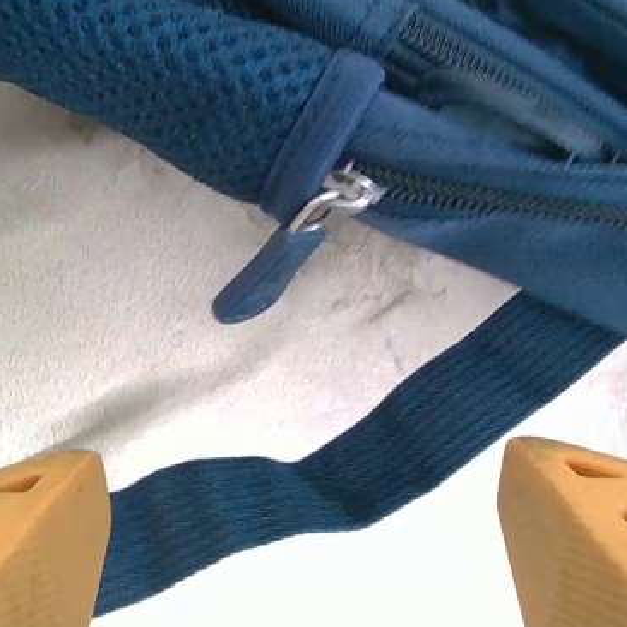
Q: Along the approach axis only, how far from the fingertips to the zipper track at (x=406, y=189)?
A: 1.8 inches.
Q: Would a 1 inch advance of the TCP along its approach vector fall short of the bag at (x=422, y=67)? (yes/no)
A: Yes.
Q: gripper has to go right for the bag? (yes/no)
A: Yes.
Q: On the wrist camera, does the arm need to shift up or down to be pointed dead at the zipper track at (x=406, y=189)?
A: Up.
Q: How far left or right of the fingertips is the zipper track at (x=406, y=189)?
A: Right: 0.8 inches.
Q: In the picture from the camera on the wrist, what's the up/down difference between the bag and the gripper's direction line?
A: Up: 1.7 inches.
